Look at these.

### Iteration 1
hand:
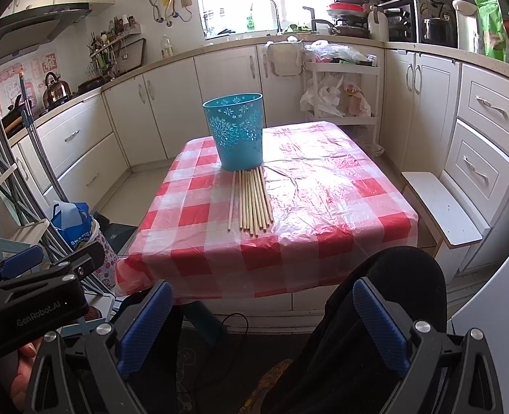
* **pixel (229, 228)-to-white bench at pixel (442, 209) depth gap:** 17.6 cm
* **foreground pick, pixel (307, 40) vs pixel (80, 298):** pixel (80, 298)
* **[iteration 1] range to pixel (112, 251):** 82.3 cm

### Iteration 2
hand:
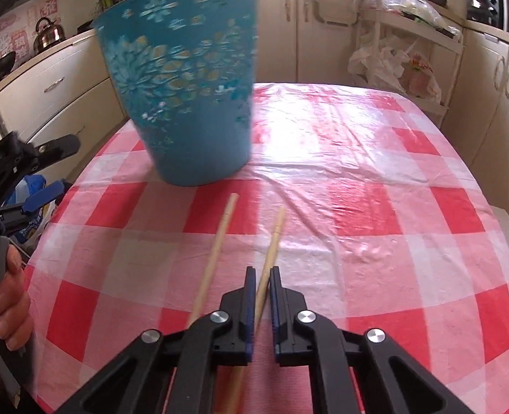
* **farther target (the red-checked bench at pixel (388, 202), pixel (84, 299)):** the red-checked bench at pixel (388, 202)

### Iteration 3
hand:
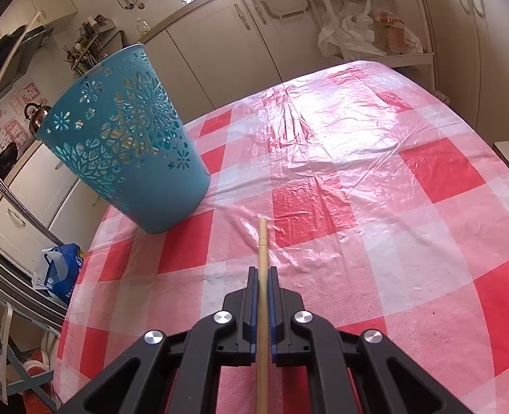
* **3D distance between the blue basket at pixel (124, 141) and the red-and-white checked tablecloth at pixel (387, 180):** 19.5 cm
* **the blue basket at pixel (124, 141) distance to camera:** 14.2 cm
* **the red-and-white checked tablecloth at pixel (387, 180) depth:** 13.7 cm
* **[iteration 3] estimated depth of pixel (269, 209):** 17.0 cm
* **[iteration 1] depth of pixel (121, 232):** 107.7 cm
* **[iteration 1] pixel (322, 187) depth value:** 41.0 cm
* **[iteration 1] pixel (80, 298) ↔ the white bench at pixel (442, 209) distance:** 82.8 cm
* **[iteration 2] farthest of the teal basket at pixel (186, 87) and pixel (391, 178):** pixel (391, 178)
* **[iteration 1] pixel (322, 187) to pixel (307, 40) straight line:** 101.6 cm
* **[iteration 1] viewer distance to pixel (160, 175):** 150.8 cm
